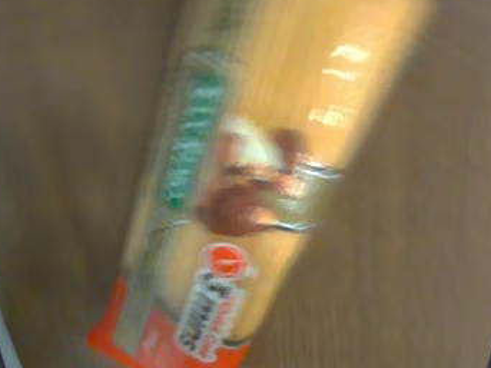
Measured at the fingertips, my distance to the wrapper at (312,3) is 12 cm.
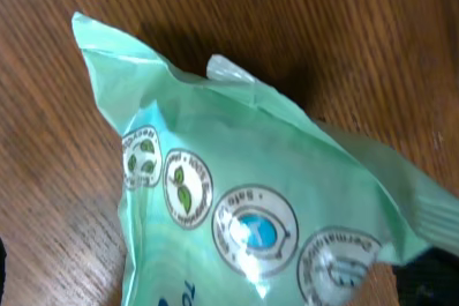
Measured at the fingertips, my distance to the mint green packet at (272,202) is 4 cm.
